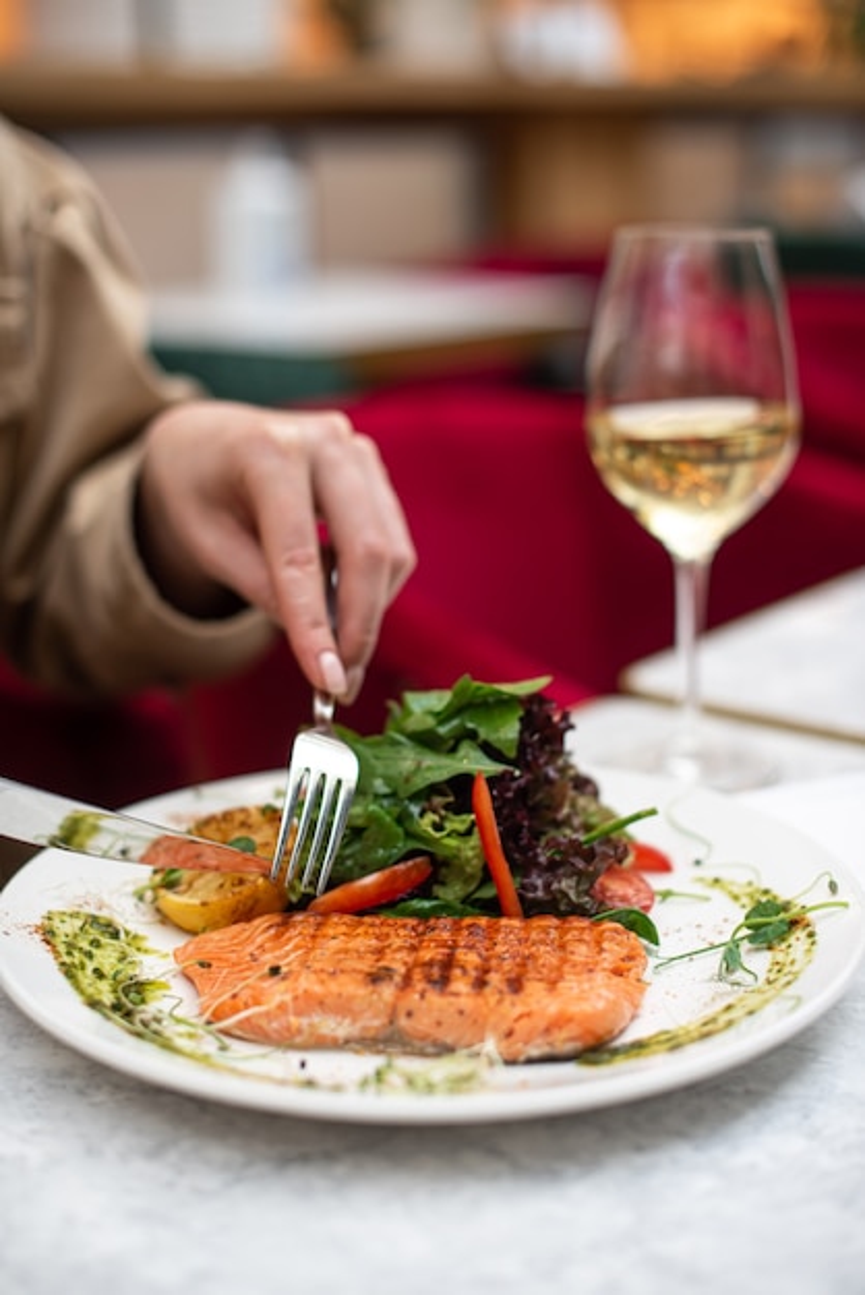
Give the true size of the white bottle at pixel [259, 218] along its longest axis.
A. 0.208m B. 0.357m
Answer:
A
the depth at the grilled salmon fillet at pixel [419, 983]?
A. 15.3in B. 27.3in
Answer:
B
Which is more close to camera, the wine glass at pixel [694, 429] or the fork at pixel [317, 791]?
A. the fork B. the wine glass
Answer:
A
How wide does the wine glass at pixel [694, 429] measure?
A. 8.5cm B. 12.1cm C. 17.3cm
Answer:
A
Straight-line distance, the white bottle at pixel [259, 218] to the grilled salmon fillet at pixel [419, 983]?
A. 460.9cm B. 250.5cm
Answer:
B
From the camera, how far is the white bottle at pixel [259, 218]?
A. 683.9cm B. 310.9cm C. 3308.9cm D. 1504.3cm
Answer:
B
